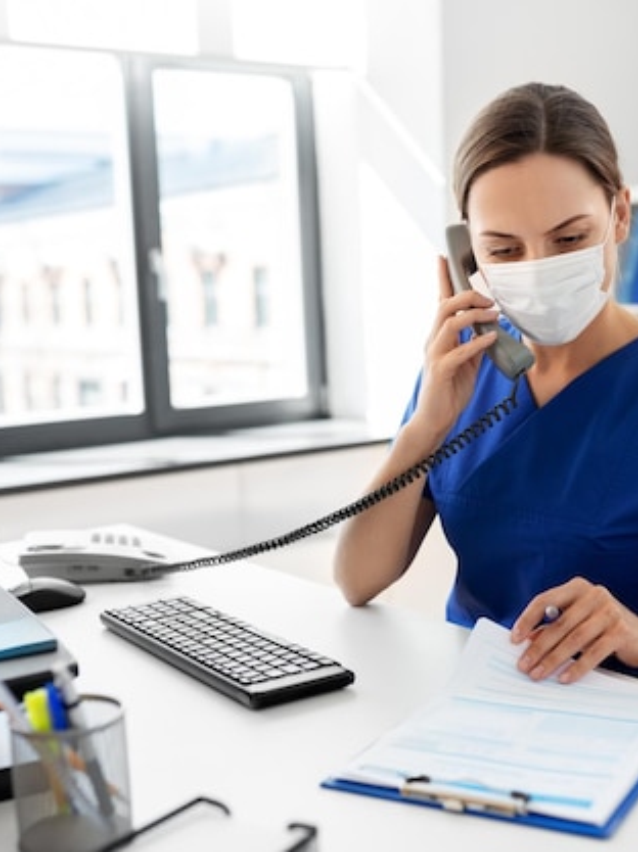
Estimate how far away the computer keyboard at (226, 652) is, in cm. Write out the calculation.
Edge pixels: (106, 609), (313, 696)
Actual size parallel to the image plane ≈ 23.6 cm
Apparent size = √((313 − 106)² + (696 − 609)²) = 225 px
Focal length ≈ 1200 px
Distance = focal length × actual size / apparent size = 1200 × 23.6 / 225 = 125.9 cm
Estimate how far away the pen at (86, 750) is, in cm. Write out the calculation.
Edge pixels: (57, 662), (111, 816)
Actual size parallel to the image plane ≈ 10.9 cm
Apparent size = √((111 − 57)² + (816 − 662)²) = 163 px
Distance = focal length × actual size / apparent size = 1200 × 10.9 / 163 = 80.2 cm
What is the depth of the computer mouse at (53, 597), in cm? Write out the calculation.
Edge pixels: (15, 597), (82, 588)
Actual size parallel to the image plane ≈ 8.7 cm
Apparent size = √((82 − 15)² + (597 − 588)²) = 68 px
Distance = focal length × actual size / apparent size = 1200 × 8.7 / 68 = 153.5 cm
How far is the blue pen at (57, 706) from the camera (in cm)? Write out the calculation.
Edge pixels: (52, 683), (61, 731)
Actual size parallel to the image plane ≈ 3.2 cm
Apparent size = √((61 − 52)² + (731 − 683)²) = 49 px
Distance = focal length × actual size / apparent size = 1200 × 3.2 / 49 = 78.4 cm
